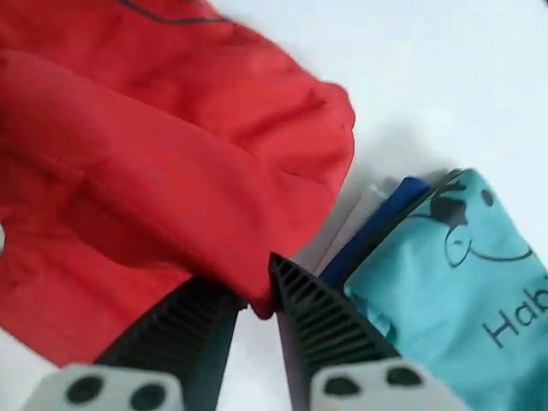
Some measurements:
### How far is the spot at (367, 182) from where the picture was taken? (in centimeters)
27.2 cm

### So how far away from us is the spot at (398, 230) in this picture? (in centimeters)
21.5 cm

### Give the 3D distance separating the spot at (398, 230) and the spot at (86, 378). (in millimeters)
176 mm

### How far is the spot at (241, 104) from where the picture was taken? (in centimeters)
21.0 cm

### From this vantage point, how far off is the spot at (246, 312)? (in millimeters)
252 mm

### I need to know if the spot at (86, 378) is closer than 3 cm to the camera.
no

